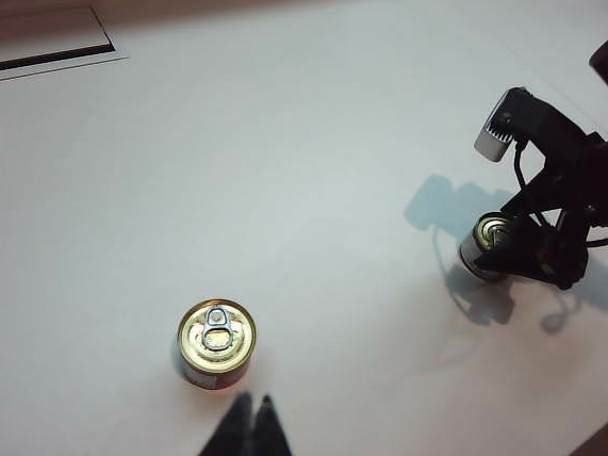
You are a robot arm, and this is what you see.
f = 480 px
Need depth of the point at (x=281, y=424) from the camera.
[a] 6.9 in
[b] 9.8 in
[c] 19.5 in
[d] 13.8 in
d
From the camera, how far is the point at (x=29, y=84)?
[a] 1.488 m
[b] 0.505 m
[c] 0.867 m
b
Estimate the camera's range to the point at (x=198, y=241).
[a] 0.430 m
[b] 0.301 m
a
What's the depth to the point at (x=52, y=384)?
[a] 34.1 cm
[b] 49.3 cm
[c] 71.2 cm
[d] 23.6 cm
a
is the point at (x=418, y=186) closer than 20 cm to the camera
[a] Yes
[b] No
b
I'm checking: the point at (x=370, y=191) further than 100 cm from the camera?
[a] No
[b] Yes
a
